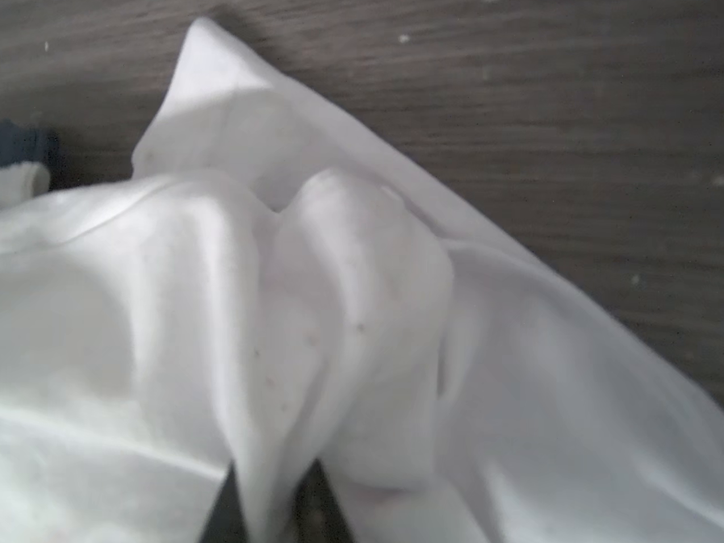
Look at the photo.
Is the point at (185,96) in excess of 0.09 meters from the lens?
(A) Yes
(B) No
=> A
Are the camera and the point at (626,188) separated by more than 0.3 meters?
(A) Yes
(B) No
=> B
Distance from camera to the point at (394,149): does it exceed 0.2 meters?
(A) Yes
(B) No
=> B
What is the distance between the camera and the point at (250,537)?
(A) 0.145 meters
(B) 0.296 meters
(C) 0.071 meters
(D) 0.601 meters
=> C
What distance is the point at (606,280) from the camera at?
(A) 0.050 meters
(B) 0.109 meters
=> B
